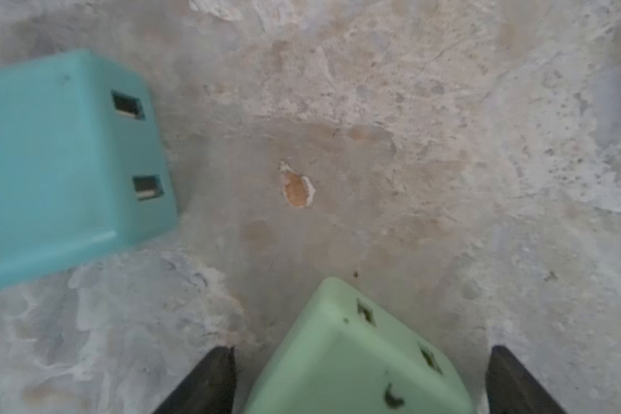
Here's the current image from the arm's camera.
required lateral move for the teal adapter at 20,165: Left
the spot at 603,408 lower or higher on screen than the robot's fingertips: Lower
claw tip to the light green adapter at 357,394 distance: 2.5 centimeters
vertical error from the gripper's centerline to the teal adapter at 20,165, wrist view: Up by 5.5 centimeters
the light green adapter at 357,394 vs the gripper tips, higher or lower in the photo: Lower
